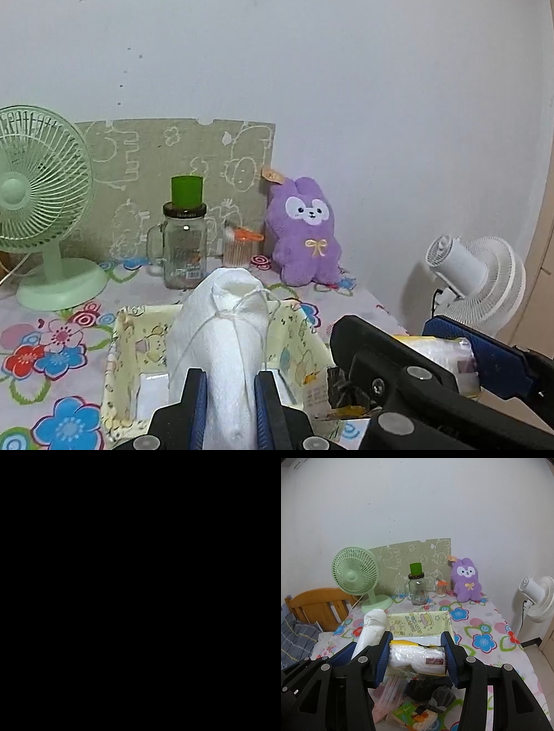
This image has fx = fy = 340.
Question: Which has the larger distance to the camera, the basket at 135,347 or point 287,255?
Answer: Point 287,255

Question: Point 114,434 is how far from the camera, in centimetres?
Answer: 17.3 cm

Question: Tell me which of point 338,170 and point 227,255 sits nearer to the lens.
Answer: Point 227,255

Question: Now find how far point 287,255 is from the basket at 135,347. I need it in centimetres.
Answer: 35.2 cm

